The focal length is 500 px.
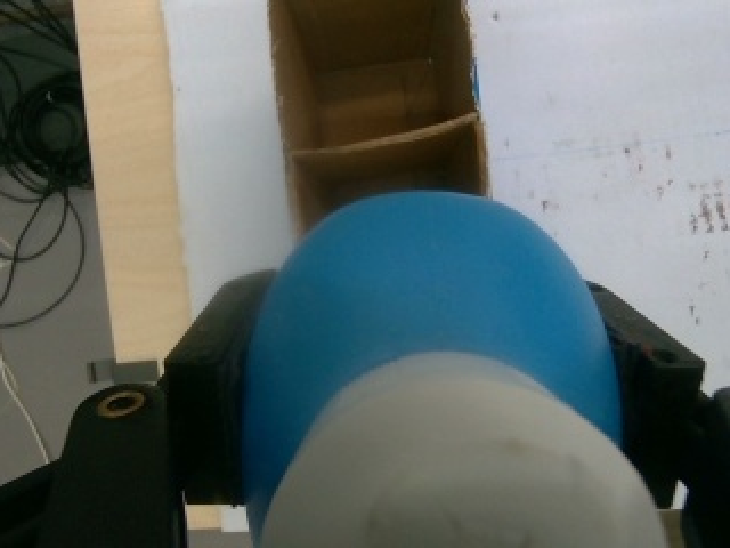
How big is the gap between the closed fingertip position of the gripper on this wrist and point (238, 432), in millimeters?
49

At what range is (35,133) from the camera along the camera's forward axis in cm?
105.7

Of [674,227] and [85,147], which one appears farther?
[85,147]

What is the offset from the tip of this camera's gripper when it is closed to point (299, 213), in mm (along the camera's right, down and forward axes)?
(-42, -39, 141)

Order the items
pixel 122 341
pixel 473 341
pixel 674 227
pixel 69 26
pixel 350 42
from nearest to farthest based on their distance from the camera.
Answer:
pixel 473 341 < pixel 350 42 < pixel 674 227 < pixel 122 341 < pixel 69 26

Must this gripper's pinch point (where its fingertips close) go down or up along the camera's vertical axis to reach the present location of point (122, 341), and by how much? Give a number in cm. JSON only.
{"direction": "down", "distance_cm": 5.3}

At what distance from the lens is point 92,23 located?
0.432 m

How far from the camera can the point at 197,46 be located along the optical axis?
414 mm

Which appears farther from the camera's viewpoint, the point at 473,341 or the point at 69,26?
the point at 69,26

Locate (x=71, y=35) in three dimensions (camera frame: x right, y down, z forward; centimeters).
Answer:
(-62.7, -51.1, 104.7)

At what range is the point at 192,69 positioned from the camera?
0.415m

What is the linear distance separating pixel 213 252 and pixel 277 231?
2.30 inches

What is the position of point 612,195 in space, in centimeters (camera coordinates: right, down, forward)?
(19.7, -6.3, 39.5)

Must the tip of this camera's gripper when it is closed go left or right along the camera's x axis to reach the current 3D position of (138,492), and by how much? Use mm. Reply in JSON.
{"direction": "left", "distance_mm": 34}

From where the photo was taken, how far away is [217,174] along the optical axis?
0.416m

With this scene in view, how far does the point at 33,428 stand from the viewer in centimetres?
111.1

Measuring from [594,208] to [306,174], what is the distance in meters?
0.248

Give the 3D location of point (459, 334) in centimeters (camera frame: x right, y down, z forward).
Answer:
(1.3, 0.9, 7.0)

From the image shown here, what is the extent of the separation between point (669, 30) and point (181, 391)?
462mm

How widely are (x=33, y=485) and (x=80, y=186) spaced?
1178 mm

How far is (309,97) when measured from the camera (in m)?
0.350

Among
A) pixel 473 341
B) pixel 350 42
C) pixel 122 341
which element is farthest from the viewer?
pixel 122 341

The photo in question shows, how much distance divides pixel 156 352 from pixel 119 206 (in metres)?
0.135

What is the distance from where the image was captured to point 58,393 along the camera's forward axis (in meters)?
1.103

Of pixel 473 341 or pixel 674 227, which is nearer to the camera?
pixel 473 341

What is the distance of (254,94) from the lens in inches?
16.16

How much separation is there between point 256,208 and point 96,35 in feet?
0.705
